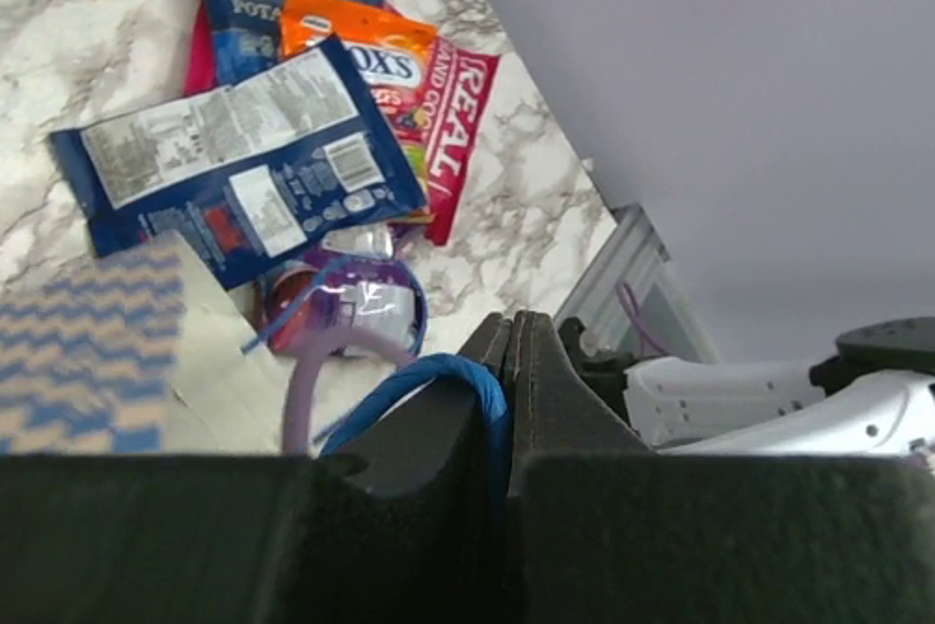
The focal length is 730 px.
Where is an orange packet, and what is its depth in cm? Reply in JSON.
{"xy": [390, 47], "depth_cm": 56.6}
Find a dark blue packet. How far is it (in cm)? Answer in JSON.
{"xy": [271, 162], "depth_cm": 47.5}
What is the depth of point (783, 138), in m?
0.778
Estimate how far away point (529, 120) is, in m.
0.806
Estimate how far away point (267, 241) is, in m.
0.467
